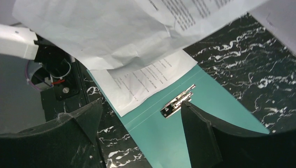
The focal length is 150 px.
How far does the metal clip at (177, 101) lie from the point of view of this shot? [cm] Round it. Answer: Estimated at 45 centimeters.
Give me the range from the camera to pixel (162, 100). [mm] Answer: Somewhere near 450 millimeters.
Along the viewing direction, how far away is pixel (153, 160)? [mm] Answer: Pixel (153, 160) sits about 376 millimeters away.
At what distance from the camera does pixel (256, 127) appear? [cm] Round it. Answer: It's roughly 41 centimeters from the lens.
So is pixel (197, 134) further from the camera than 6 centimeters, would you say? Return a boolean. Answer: true
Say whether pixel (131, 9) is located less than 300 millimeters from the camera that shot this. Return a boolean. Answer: true
